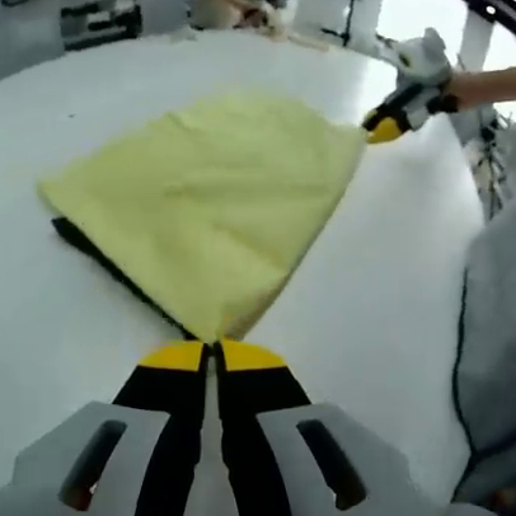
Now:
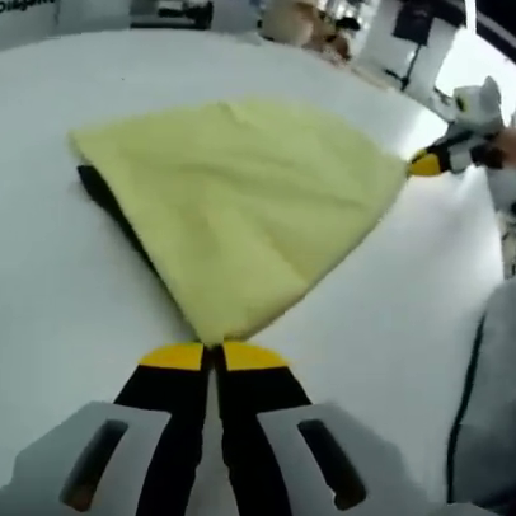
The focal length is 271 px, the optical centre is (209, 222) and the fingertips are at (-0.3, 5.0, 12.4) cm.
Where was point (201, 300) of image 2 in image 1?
[191, 310]
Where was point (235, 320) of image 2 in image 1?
[226, 320]
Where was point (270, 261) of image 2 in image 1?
[245, 259]
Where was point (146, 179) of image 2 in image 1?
[116, 214]
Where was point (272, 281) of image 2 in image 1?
[252, 278]
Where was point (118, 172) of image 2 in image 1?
[89, 214]
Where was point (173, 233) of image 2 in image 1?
[152, 259]
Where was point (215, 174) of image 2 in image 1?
[177, 189]
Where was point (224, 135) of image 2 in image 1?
[178, 147]
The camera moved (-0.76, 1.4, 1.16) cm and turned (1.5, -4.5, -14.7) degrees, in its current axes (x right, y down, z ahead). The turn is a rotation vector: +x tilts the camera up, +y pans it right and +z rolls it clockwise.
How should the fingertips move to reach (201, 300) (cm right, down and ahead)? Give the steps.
Match in image 1: (191, 310)
Lens distortion: too large to triangulate
Depth ≈ 13.5 cm
Right of the camera = (x - centre x) · depth / focal length = (201 - 209) · 13.5 / 271 = -0.4 cm
Down from the camera = (y - centre y) · depth / focal length = (300 - 222) · 13.5 / 271 = 3.9 cm
From the fingertips = (right, down, depth) - fingertips = (-0.4, 3.9, 13.5) - (-0.3, 5.0, 12.4) = (-0.1, -1.1, 1.1) cm
If I closed now, would that point be between the fingertips? maybe
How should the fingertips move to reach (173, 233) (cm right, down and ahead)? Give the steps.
Match in image 1: (152, 259)
Lens distortion: small
Without the rotation = (152, 259) rotated by (-1.5, 4.5, 14.7) degrees = (165, 253)
Shift in y = 253 - 233 = 20 px
Pixels from centre = 253 - 222 = 31 px
Depth = (focal length · move down - pixels from centre · move ahead) / shift = (271 · 1.4 - 31 · 1.16) / 20 = (379.4 - 35.96) / 20 = 343.44 / 20 = 17.2 cm
Right of the camera = (x - centre x) · depth / focal length = (173 - 209) · 17.2 / 271 = -2.3 cm
Down from the camera = (y - centre y) · depth / focal length = (233 - 222) · 17.2 / 271 = 0.7 cm
From the fingertips = (right, down, depth) - fingertips = (-2.3, 0.7, 17.2) - (-0.3, 5.0, 12.4) = (-2.0, -4.3, 4.8) cm
If I closed now, would that point be between the fingertips? no
